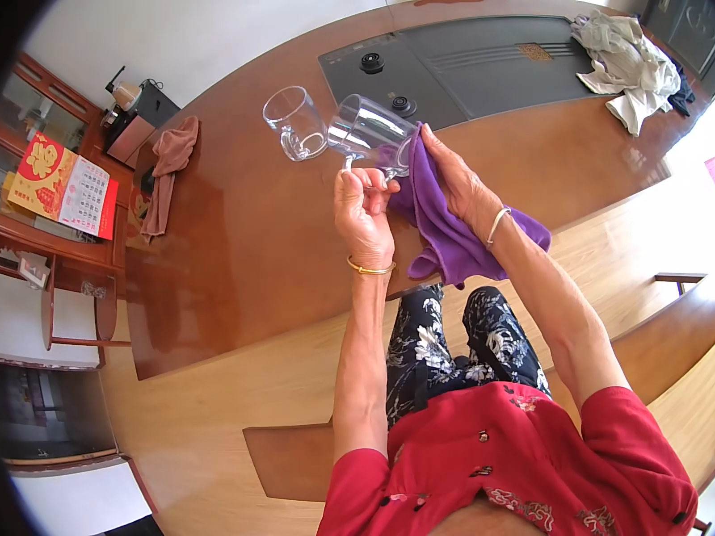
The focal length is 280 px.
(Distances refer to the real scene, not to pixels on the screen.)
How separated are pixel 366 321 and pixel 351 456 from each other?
0.165 metres

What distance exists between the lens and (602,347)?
0.193 m

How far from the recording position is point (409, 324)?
1.916 feet

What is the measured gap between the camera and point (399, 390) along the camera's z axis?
1.646 feet

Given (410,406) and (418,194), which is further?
(410,406)

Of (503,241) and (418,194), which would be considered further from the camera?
(418,194)

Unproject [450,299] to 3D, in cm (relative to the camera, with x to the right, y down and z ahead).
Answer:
(35.6, 11.9, 101.5)

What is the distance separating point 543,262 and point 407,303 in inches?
14.71

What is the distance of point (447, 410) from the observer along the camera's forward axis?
0.351 metres

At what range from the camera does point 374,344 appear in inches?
13.29

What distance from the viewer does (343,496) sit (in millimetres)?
214

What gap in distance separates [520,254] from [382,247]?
16.4cm

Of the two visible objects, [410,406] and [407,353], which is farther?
[407,353]

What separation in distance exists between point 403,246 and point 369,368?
0.668 feet

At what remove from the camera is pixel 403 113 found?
427 millimetres

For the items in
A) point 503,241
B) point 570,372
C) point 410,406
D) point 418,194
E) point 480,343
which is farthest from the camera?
point 480,343

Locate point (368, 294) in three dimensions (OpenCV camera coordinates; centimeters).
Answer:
(1.3, 3.1, 33.0)

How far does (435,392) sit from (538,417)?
0.737 feet

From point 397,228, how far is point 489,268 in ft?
0.557

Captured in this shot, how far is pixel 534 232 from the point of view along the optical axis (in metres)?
0.327

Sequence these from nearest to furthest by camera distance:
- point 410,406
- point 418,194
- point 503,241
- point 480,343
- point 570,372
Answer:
point 570,372
point 503,241
point 418,194
point 410,406
point 480,343

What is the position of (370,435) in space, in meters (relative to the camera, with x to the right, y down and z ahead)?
(0.012, 0.205, 0.295)

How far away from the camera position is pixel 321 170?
43.5 cm
